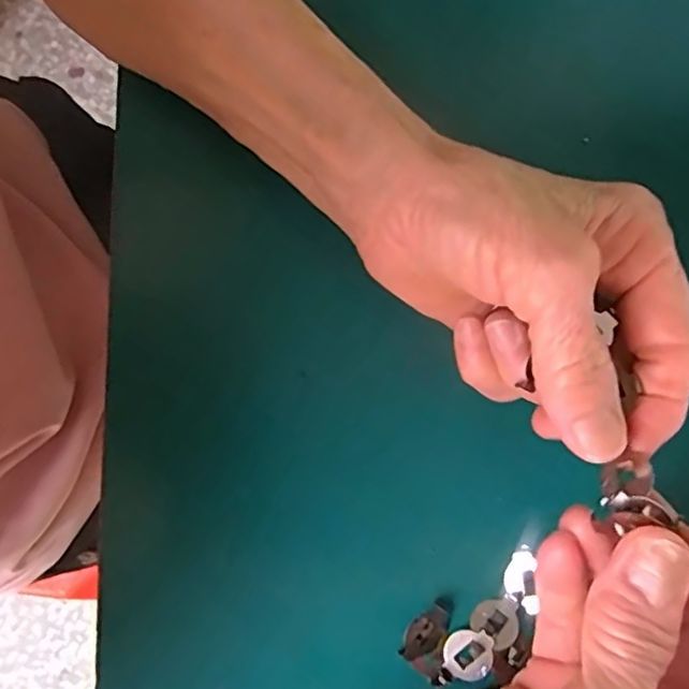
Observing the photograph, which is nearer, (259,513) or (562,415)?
(562,415)

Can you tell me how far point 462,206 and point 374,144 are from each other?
0.037 meters

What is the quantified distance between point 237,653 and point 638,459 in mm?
154

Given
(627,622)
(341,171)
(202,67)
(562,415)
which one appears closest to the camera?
(627,622)

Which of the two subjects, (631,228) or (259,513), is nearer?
(631,228)

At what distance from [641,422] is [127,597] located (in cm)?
18.9

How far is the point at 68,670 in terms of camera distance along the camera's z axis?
921mm

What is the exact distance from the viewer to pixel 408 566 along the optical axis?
0.247 metres

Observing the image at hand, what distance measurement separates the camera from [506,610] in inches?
9.43

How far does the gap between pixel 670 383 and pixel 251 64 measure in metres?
0.170

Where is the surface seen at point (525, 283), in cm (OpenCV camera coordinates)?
(5.1, -1.7, 18.5)

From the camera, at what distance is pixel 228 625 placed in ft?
0.798

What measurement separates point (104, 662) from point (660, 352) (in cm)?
21.9

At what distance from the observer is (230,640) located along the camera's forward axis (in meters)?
0.242

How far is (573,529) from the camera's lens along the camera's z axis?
195 mm

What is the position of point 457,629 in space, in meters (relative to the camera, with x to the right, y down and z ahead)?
(0.041, 0.103, 0.239)

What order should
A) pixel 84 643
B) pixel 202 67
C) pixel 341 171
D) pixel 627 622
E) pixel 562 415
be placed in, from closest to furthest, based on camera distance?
pixel 627 622
pixel 562 415
pixel 341 171
pixel 202 67
pixel 84 643

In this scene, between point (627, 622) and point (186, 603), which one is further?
point (186, 603)

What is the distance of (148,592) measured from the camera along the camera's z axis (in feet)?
0.806

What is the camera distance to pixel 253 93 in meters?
0.228

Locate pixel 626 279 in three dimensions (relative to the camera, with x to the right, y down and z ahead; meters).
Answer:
(0.087, -0.020, 0.204)

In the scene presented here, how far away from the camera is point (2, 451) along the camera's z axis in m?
0.336

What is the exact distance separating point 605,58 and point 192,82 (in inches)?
13.08
